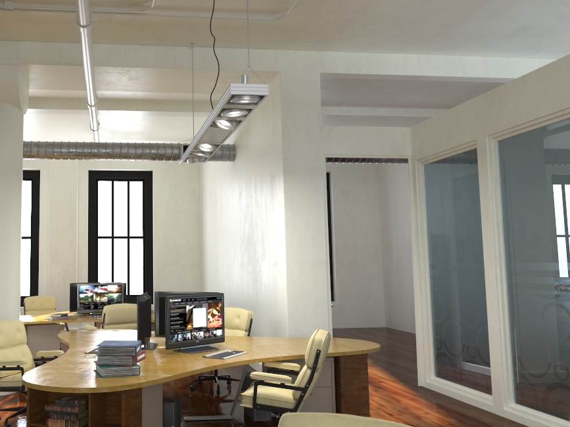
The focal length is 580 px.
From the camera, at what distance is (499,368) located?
6.62m

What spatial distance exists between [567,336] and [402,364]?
4.16 metres

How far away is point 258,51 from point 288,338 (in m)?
3.73

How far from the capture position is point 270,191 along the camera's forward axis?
8304mm

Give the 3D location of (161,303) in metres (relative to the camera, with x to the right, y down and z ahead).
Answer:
(-1.36, 1.01, 6.37)

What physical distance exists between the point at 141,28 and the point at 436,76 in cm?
413

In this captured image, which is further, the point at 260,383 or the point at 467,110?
the point at 467,110

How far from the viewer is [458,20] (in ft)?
24.2

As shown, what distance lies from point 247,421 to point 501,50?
5996 mm

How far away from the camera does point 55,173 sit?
13.1m

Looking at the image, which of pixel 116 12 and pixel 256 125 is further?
pixel 256 125

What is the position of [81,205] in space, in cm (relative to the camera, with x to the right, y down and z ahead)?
(-488, -18, 1346)

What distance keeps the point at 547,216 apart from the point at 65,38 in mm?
5665

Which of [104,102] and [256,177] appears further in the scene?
[104,102]

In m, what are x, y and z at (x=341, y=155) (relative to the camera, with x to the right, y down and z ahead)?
(0.72, -0.77, 8.01)

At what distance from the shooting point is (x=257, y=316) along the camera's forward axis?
9.00 meters

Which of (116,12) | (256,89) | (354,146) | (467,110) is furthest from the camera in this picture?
(354,146)

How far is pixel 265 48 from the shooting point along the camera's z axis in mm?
7813

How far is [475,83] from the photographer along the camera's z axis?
32.9 ft

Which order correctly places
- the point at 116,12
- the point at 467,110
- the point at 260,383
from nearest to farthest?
the point at 260,383, the point at 116,12, the point at 467,110

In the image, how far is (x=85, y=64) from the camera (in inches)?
264

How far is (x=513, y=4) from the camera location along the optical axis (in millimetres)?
7051

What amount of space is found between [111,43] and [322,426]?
622 centimetres
